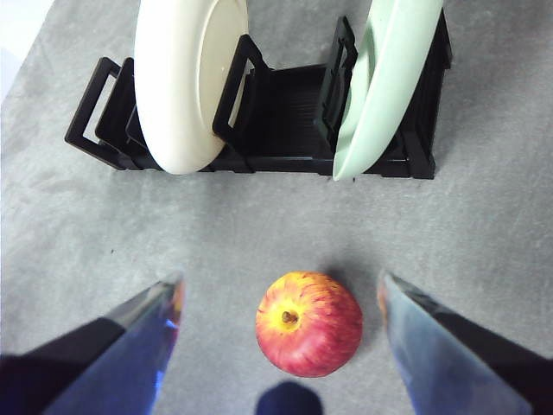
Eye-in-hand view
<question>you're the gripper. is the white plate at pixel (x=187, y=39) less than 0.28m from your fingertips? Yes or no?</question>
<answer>Yes</answer>
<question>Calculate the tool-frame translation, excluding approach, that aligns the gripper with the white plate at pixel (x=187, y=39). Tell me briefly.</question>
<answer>Go 6.6cm to the left and 8.2cm up.</answer>
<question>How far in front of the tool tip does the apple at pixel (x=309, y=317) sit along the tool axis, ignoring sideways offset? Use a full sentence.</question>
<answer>In the pointing direction, the distance still to close between the jaws and the apple at pixel (x=309, y=317) is 9.5cm.</answer>
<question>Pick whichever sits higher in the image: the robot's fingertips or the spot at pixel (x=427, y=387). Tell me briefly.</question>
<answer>The robot's fingertips are higher in the image.</answer>
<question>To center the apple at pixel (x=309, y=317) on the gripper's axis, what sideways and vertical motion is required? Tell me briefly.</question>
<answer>It's 1.7cm to the right and 8.7cm down.</answer>
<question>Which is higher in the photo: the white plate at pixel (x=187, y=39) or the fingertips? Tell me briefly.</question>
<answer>The white plate at pixel (x=187, y=39) is higher in the photo.</answer>
